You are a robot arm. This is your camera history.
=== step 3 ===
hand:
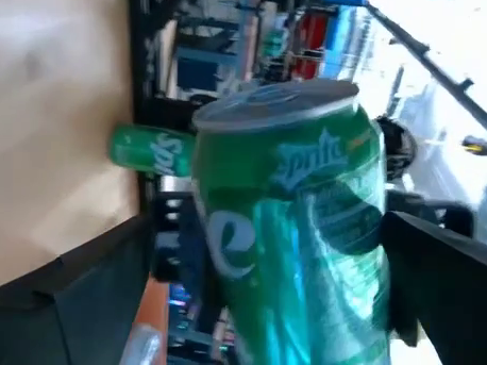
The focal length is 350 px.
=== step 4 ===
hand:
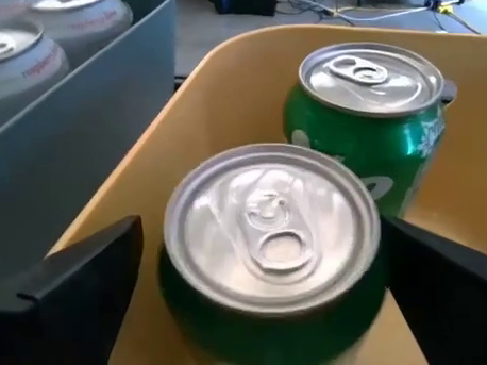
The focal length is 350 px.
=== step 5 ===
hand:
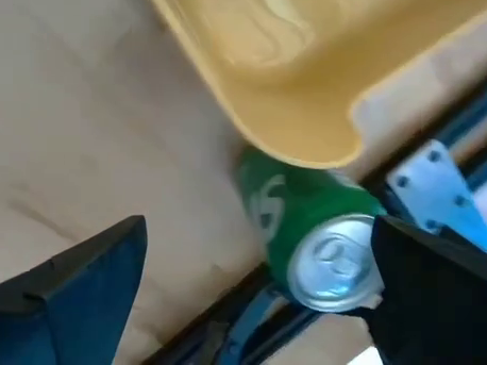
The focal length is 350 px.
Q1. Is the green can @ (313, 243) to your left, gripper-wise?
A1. no

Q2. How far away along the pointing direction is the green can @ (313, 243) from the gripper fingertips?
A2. The green can @ (313, 243) is 46 mm ahead.

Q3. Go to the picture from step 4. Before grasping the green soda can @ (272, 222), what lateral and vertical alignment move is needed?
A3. 0 mm right and 10 mm up to line up with the green soda can @ (272, 222).

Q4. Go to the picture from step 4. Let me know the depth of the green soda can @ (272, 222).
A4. It's about 94 mm away.

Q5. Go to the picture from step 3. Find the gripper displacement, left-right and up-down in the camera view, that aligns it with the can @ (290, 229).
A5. The offset is 4 mm right and 10 mm up.

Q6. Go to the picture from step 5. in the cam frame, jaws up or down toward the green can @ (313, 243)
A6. Down, in the camera frame.

